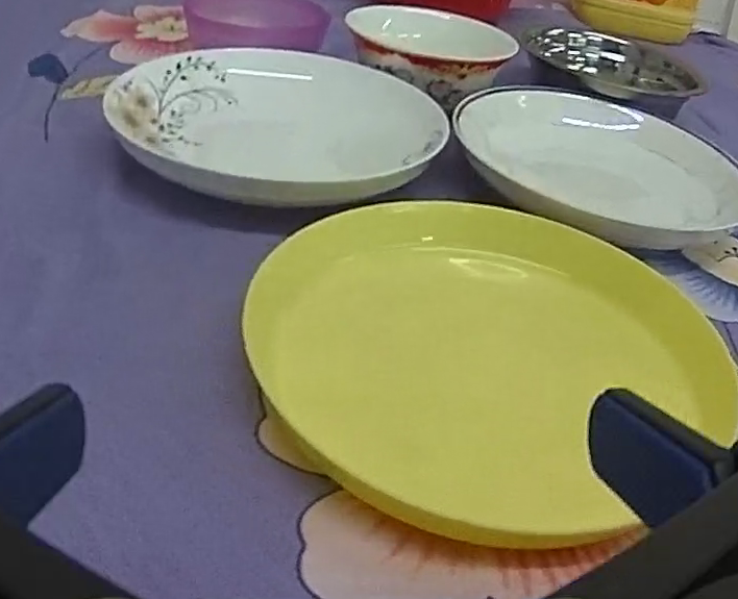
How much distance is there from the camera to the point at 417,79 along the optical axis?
44.4cm

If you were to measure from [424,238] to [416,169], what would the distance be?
3.5 centimetres

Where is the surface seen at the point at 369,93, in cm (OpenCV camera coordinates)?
(0.1, -11.8, 43.4)

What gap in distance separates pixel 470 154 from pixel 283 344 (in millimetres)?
161

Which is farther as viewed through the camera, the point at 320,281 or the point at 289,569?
the point at 320,281

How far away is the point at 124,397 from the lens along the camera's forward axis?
24.4 centimetres

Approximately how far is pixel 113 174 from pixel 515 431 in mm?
229

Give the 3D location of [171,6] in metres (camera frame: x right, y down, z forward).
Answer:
(-0.170, -0.249, 0.620)

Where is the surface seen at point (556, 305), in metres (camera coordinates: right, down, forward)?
(0.078, 0.003, 0.318)

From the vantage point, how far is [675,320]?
29.8cm

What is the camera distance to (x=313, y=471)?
23.2 cm

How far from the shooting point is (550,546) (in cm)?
20.4

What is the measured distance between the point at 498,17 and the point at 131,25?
1.209ft

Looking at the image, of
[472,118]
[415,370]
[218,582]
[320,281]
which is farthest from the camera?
[472,118]

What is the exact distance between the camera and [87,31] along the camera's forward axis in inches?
21.04

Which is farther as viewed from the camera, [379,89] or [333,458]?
[379,89]

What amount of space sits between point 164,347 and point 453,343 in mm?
105

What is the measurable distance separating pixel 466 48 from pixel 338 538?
0.385m

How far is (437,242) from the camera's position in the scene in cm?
33.5

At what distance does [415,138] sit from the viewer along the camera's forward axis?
400 mm

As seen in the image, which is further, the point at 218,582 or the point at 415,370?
the point at 415,370

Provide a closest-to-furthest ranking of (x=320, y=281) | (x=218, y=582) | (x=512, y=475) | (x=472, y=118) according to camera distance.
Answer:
(x=218, y=582)
(x=512, y=475)
(x=320, y=281)
(x=472, y=118)

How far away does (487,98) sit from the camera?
17.35 inches
